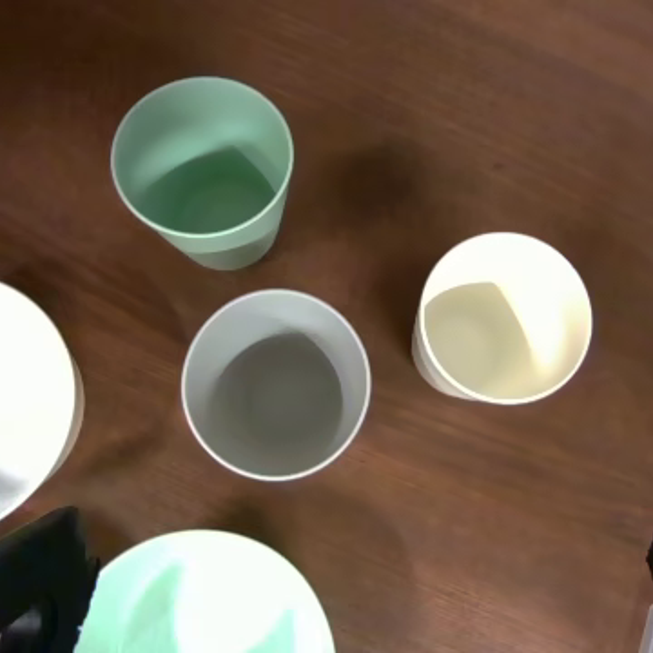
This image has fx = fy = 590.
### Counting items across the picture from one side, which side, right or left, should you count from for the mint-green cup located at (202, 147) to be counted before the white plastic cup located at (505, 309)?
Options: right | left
left

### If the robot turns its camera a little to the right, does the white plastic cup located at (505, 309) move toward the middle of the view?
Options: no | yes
yes

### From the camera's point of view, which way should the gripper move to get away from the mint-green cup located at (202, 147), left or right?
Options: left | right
right

